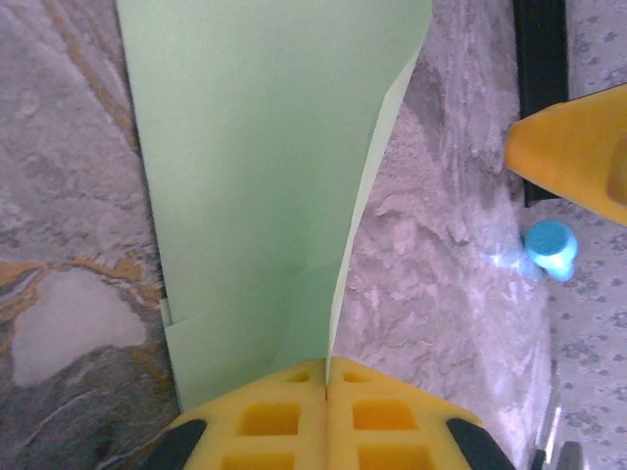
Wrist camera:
Euclidean distance to the paper plane at pixel column 245, row 196 from fingertips = 4.9 cm
